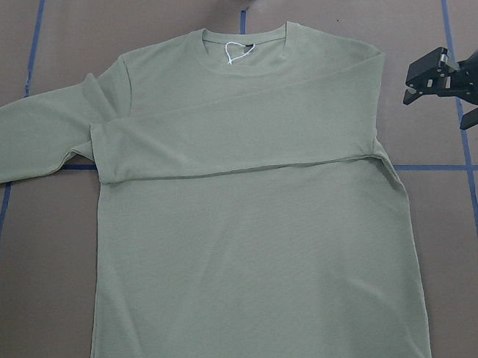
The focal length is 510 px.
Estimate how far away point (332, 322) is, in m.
0.802
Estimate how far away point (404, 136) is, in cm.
92.7
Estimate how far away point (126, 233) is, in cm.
85.3
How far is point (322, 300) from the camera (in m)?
0.815
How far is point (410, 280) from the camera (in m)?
0.822
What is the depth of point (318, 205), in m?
0.873
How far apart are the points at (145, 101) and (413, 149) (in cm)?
49.3
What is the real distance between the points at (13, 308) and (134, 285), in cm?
19.0
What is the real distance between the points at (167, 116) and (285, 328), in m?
0.433
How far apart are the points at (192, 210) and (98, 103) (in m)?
0.271
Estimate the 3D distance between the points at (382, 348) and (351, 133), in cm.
37.6
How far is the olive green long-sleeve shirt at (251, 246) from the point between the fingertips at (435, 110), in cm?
35.0
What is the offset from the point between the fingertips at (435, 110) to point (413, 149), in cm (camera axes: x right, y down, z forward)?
3.8, 1.9, 21.7
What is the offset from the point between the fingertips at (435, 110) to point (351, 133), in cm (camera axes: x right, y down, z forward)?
-7.4, -0.7, 21.2
